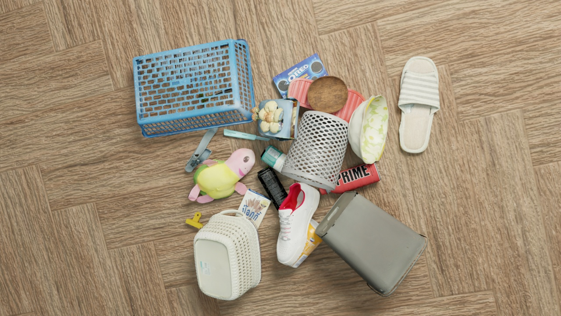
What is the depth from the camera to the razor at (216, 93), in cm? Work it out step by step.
Edge pixels: (198, 97), (231, 94)
Physical size parallel to the image plane ≈ 10.0 cm
Size in pixels = sqrt((231 - 198)^2 + (97 - 94)^2) = 33 px
Focal length ≈ 400 px
Depth = focal length * physical size / size in pixels = 400 * 10.0 / 33 = 121.2 cm
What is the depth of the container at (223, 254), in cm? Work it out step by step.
Edge pixels: (227, 209), (227, 300)
Physical size parallel to the image plane ≈ 26.9 cm
Size in pixels = 300 - 209 = 91 px
Depth = focal length * physical size / size in pixels = 400 * 26.9 / 91 = 118.2 cm
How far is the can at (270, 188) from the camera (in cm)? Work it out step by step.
Edge pixels: (258, 171), (279, 208)
Physical size parallel to the image plane ≈ 12.6 cm
Size in pixels = sqrt((279 - 258)^2 + (208 - 171)^2) = 43 px
Depth = focal length * physical size / size in pixels = 400 * 12.6 / 43 = 117.2 cm
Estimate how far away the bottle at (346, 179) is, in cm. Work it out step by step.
Edge pixels: (319, 190), (378, 170)
Physical size parallel to the image plane ≈ 18.1 cm
Size in pixels = sqrt((378 - 319)^2 + (190 - 170)^2) = 62 px
Depth = focal length * physical size / size in pixels = 400 * 18.1 / 62 = 116.8 cm
